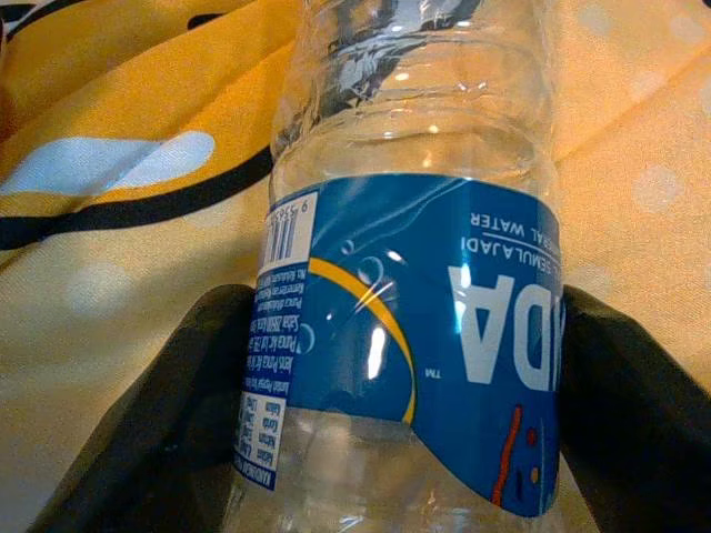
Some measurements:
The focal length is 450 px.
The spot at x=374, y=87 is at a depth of 3 inches.
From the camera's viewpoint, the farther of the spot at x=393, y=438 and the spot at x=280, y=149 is the spot at x=280, y=149.
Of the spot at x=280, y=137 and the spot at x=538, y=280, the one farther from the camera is the spot at x=280, y=137.
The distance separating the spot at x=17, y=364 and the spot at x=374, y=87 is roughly 4 inches.
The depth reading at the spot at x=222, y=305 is 3 inches.
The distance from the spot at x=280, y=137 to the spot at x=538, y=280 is 2 inches.
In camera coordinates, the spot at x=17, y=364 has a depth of 4 inches.
